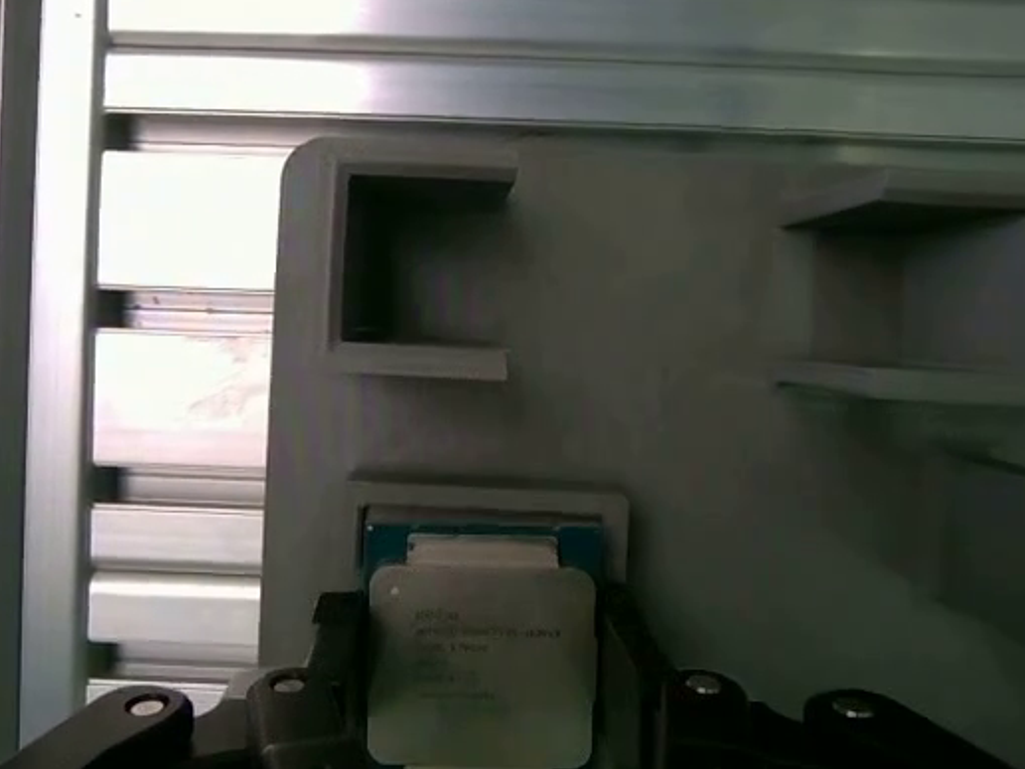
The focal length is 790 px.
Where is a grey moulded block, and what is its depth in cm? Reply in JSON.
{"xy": [932, 275], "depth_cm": 15.7}
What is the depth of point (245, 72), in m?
0.178
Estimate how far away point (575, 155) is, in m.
0.170
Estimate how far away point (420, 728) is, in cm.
14.6
